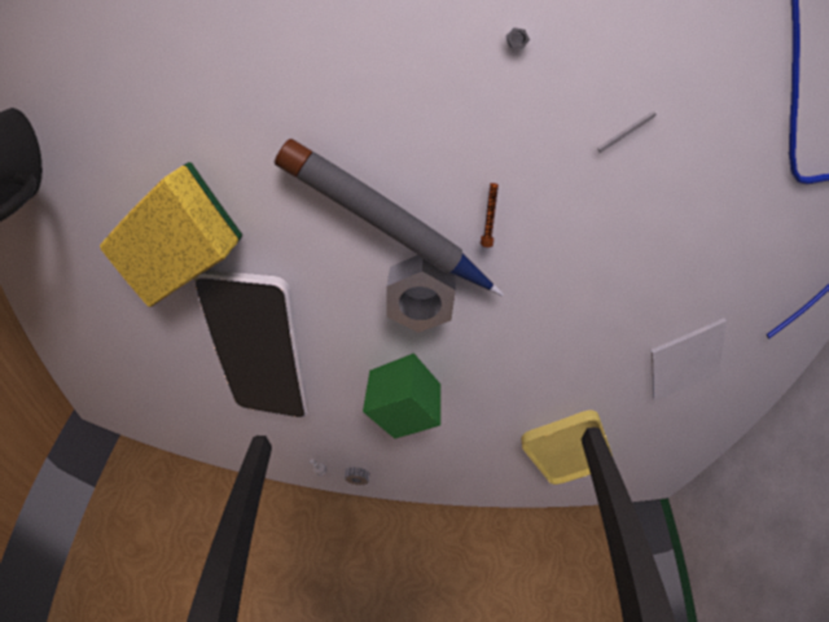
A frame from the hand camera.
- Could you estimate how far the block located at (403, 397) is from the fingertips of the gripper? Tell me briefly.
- Distance is 132 millimeters.
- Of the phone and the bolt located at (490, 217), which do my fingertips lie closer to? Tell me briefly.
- It's the bolt that's closer.
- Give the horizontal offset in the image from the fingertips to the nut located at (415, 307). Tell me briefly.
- About 4 millimeters left, I think.
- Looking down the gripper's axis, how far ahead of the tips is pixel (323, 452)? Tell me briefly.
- Around 140 millimeters to go.
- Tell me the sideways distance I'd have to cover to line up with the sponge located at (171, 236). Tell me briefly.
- Roughly 143 millimeters left for the sponge located at (171, 236).
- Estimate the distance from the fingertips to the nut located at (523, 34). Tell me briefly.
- I'd put it at 174 millimeters.
